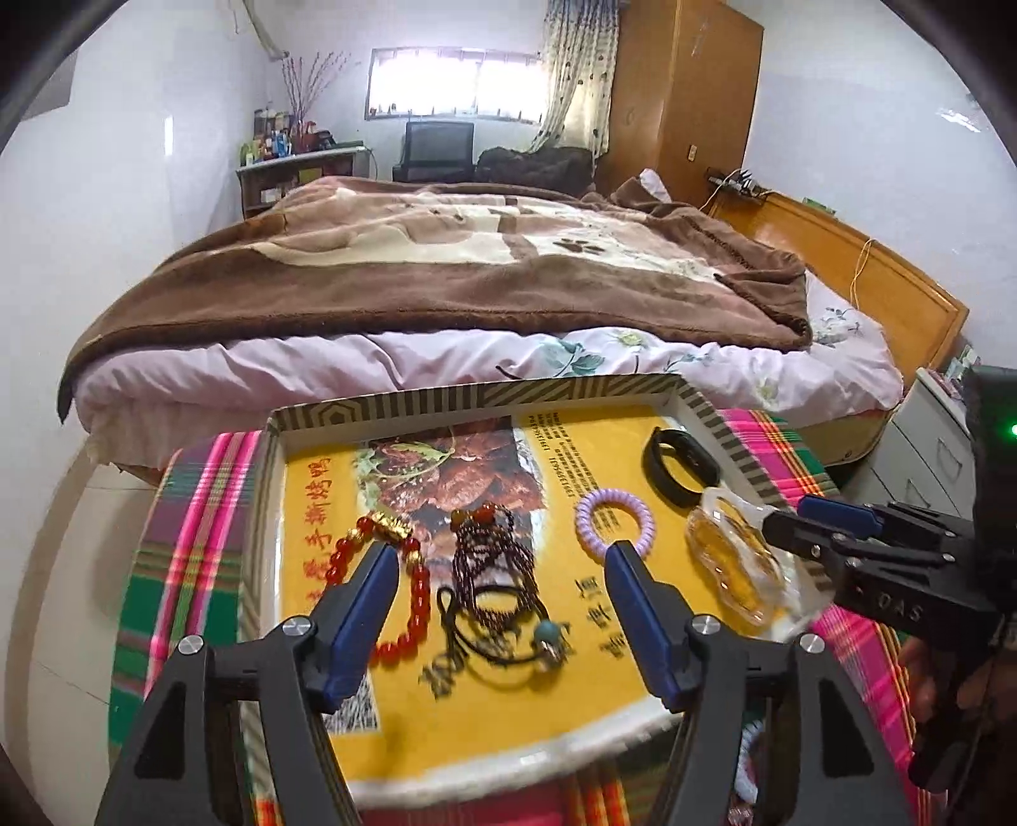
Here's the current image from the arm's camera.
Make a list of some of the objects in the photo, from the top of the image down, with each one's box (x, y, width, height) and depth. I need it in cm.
- black office chair: [392, 119, 82, 64], 186.6 cm
- brown blanket: [58, 178, 753, 242], 61.6 cm
- yellow cardboard tray: [241, 375, 543, 432], 13.7 cm
- black fitness band: [643, 428, 77, 80], 27.3 cm
- purple coiled hair tie: [575, 489, 80, 73], 21.8 cm
- brown braided cord necklace: [450, 502, 89, 133], 21.3 cm
- red bead bracelet: [325, 512, 106, 155], 16.1 cm

